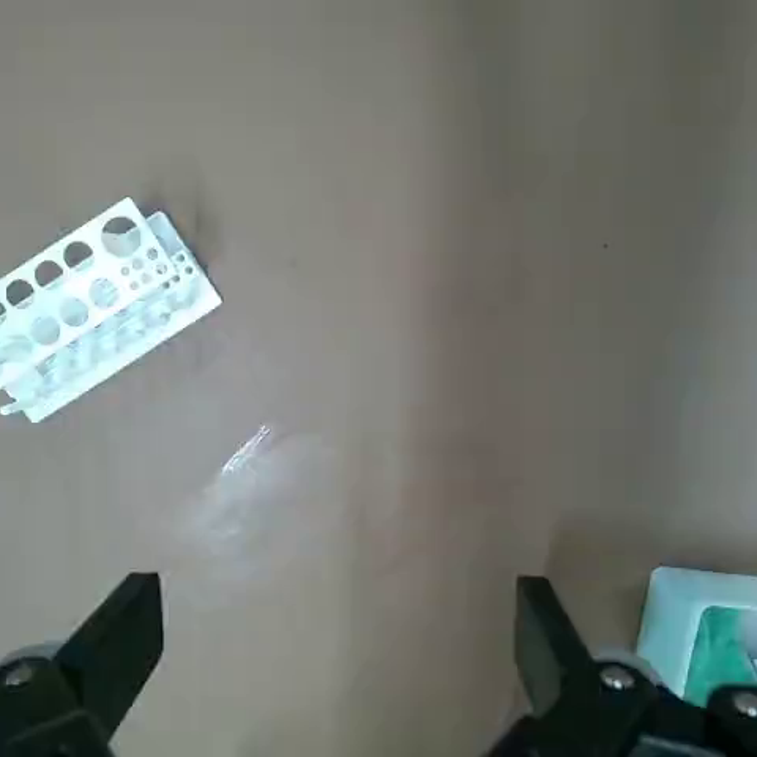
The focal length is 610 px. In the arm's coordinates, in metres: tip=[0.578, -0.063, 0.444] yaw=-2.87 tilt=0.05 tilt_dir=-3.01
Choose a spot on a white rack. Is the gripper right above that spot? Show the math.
White rack: at (55, 324)
Where the gripper would land: (350, 378)
Error right in the image ~ -0.233 m
Error up in the image ~ 0.057 m
Image right, in the arm's axes = (cos(yaw), sin(yaw)) = (cos(-2.87), sin(-2.87)) = (-0.963, -0.268)
Image up, in the arm's axes = (-sin(yaw), cos(yaw)) = (0.268, -0.963)
Move = error right * image right + error up * image up = -0.233 * (-0.963, -0.268) + 0.057 * (0.268, -0.963) = (0.240, 0.008) m
Goal = tip + move = (0.578, -0.063) + (0.240, 0.008) = (0.818, -0.055) m
Length of the move = sqrt(0.240**2 + 0.008**2) = 0.240 m
Lined up (within 0.02 m)? 0.240 >= 0.02, so no
